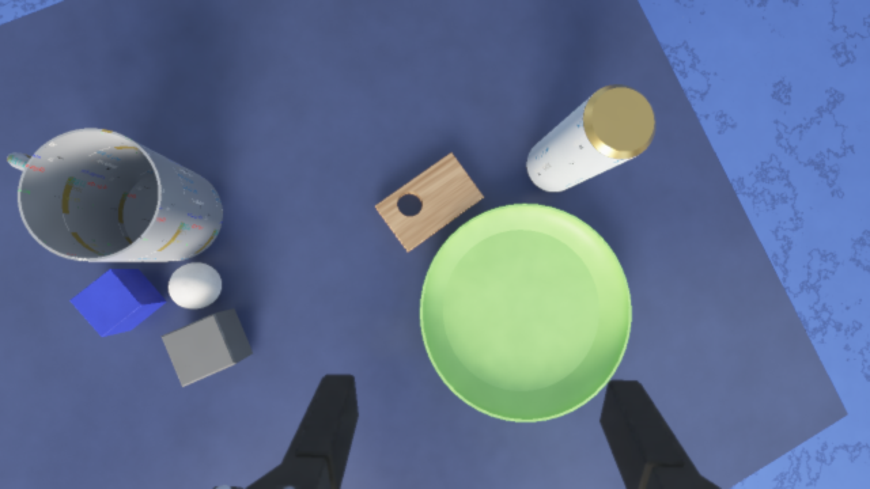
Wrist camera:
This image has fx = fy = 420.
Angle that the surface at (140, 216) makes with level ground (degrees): 0
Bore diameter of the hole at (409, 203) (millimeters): 24
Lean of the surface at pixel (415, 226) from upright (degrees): 90
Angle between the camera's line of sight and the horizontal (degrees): 84
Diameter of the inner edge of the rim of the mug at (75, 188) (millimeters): 85
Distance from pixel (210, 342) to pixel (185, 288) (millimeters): 49
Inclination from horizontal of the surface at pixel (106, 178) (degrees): 89
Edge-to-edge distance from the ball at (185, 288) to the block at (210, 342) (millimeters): 10
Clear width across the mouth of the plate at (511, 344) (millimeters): 194
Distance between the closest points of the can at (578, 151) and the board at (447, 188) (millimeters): 53
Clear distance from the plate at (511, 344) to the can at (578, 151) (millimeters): 19
